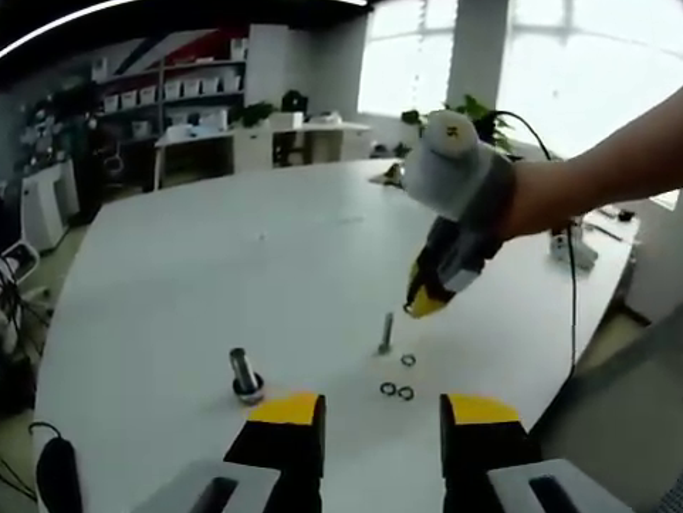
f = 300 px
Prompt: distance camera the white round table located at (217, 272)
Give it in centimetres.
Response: 50.4

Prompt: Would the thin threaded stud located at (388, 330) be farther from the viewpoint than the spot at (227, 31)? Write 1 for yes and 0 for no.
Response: 0

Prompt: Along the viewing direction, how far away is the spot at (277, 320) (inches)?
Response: 15.9

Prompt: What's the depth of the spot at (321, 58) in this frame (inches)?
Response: 181.3

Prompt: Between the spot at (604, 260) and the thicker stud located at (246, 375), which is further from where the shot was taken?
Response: spot at (604, 260)

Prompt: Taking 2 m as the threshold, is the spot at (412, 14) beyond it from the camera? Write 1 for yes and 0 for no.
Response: 1

